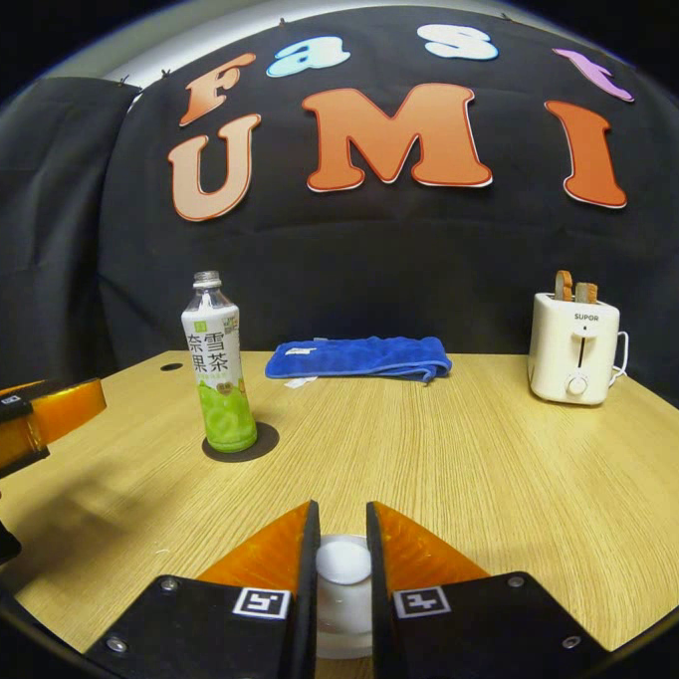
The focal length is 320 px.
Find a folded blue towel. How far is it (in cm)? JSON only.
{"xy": [358, 358], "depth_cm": 62.1}
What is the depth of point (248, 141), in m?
0.548
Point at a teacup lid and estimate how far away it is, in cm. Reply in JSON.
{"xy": [343, 563], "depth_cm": 10.1}
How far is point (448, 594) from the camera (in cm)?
6.4
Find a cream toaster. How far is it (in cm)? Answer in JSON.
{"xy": [574, 346], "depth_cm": 35.9}
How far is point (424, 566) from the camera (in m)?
0.088
